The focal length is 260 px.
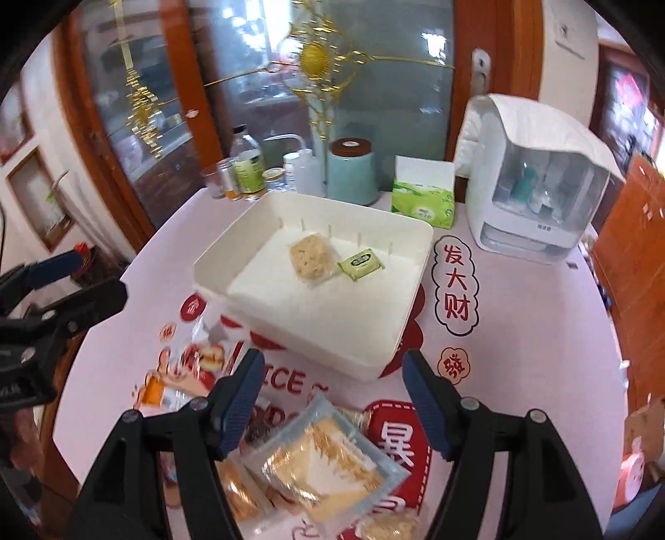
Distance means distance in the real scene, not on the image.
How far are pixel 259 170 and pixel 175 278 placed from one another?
0.315 meters

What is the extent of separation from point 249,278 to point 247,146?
326 mm

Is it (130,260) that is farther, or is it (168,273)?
(130,260)

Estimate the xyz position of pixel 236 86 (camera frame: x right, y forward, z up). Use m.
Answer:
(-0.237, 0.445, 0.488)

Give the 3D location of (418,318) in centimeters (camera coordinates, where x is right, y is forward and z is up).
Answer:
(12.6, 36.0, -4.9)

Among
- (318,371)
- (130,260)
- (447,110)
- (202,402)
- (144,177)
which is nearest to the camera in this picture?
(202,402)

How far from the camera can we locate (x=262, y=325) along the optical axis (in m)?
0.300

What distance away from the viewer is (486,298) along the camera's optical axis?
36.8 centimetres

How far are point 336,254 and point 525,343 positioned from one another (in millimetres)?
360

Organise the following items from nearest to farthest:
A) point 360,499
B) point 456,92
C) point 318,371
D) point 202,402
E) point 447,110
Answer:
1. point 202,402
2. point 360,499
3. point 318,371
4. point 456,92
5. point 447,110

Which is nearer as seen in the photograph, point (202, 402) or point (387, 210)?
point (202, 402)

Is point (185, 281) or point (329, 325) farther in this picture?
point (185, 281)

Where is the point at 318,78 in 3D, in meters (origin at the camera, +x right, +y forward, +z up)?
(-0.033, 0.411, 0.445)

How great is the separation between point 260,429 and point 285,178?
20.62 inches

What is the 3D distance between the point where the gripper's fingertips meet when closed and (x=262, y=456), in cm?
20.3

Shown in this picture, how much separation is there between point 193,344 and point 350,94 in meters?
0.564

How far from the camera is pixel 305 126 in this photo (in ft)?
1.705

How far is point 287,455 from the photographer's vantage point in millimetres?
226

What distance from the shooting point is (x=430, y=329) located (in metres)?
0.346

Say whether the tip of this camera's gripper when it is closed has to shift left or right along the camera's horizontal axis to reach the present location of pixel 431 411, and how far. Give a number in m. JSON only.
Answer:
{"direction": "right", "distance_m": 0.034}

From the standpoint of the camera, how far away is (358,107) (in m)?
0.457

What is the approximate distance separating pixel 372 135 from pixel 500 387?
558mm

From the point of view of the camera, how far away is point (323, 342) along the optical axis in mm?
348

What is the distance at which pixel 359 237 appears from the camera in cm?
44.2

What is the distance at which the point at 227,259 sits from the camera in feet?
1.327

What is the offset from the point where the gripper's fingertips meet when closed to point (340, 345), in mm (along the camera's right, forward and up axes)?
(8, 214, -45)

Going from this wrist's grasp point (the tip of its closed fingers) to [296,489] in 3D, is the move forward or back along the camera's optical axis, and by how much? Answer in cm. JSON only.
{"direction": "forward", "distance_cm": 7.2}
